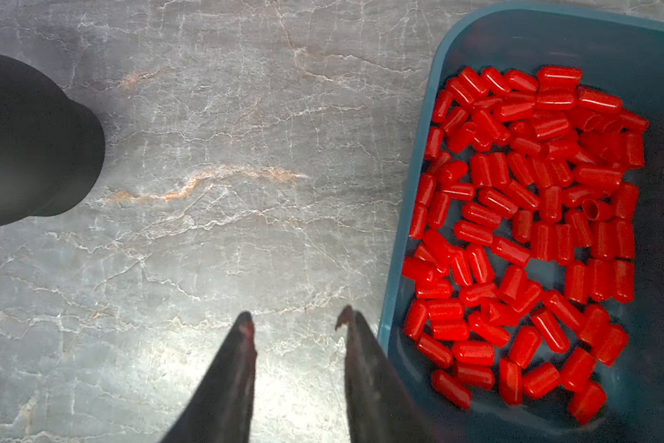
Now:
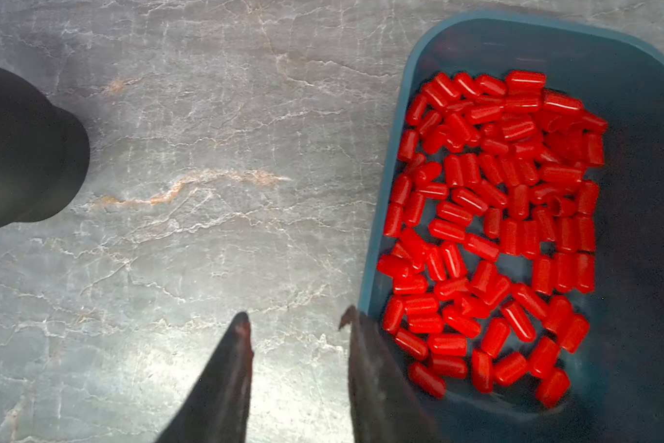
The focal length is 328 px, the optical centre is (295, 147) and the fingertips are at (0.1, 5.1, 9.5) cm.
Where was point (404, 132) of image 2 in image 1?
[430, 130]
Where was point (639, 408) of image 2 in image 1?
out of view
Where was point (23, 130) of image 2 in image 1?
[40, 122]
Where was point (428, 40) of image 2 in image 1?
[456, 33]
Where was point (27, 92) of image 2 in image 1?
[44, 85]
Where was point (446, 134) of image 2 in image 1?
[473, 132]
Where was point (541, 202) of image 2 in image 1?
[575, 204]
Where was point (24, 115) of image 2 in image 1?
[40, 107]
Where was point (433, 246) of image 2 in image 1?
[459, 249]
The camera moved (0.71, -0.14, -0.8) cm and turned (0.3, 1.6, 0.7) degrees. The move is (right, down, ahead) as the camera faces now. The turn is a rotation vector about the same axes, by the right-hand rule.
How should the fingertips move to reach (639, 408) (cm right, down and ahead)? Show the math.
Same point in image 1: out of view, so can't triangulate
Depth ≈ 17.9 cm
Right of the camera ≈ 18.7 cm
Down from the camera ≈ 13.3 cm
From the fingertips = (right, down, depth) − fingertips = (18.7, 13.3, 17.9) − (0.1, 5.1, 9.5) = (18.6, 8.2, 8.4) cm
Between the fingers? no
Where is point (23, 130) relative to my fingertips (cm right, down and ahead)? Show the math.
Same point in image 1: (40, 122)
Lens distortion: small
With the camera's turn undone = (40, 122) rotated by (-0.3, -1.6, -0.7) degrees = (25, 126)
Shift in y = 126 − 130 = -4 px, too small to triangulate
Depth ≈ 22.4 cm
Right of the camera ≈ -18.6 cm
Down from the camera ≈ -1.0 cm
From the fingertips = (right, down, depth) − fingertips = (-18.6, -1.0, 22.4) − (0.1, 5.1, 9.5) = (-18.7, -6.1, 12.9) cm
Between the fingers? no
